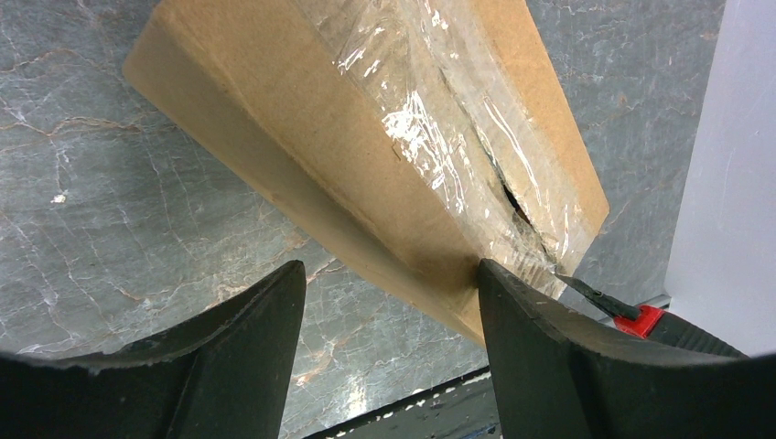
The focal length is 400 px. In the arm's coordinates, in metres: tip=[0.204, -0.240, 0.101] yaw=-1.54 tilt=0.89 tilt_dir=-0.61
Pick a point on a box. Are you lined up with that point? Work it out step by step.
Box: at (366, 119)
Spot straight below the gripper: (389, 270)
Error right in the image ≈ -0.023 m
Error up in the image ≈ 0.054 m
Image right, in the arm's axes = (cos(yaw), sin(yaw)) = (cos(-1.54), sin(-1.54)) = (0.031, -1.000)
Image up, in the arm's axes = (-sin(yaw), cos(yaw)) = (1.000, 0.031)
Move = error right × image right + error up × image up = -0.023 × (0.031, -1.000) + 0.054 × (1.000, 0.031) = (0.053, 0.025) m
New position = tip + move = (0.204, -0.240) + (0.053, 0.025) = (0.257, -0.215) m
Length of the move = √(0.053² + 0.025²) = 0.059 m
Lined up (within 0.02 m)? 0.059 ≥ 0.02, so no
